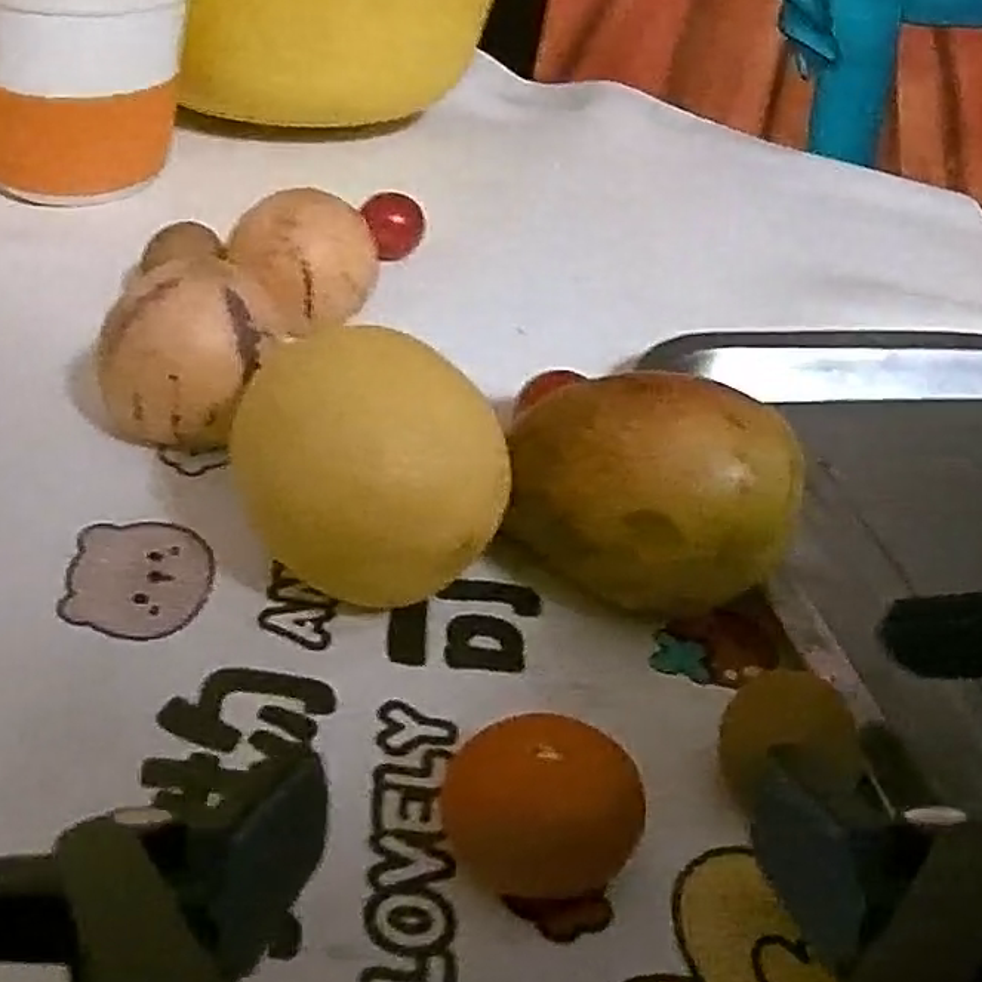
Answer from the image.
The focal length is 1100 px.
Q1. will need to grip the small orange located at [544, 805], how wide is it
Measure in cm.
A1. 3.3 cm.

